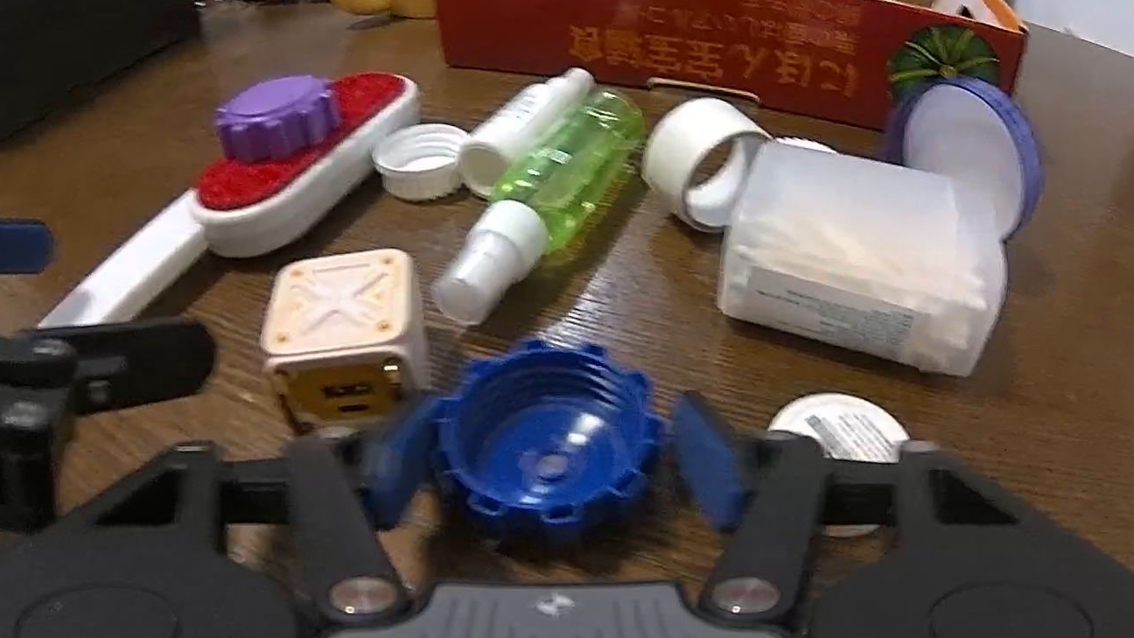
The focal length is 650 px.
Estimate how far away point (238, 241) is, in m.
0.225
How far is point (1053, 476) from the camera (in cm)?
14.0
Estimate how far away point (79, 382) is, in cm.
9.7
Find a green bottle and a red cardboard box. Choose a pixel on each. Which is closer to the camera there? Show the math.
Green bottle: at (553, 190), depth ≈ 22.3 cm
Red cardboard box: at (820, 24), depth ≈ 28.4 cm
Compare the depths: 22.3 < 28.4
Closer: green bottle
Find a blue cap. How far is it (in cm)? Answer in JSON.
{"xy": [548, 435], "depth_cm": 14.2}
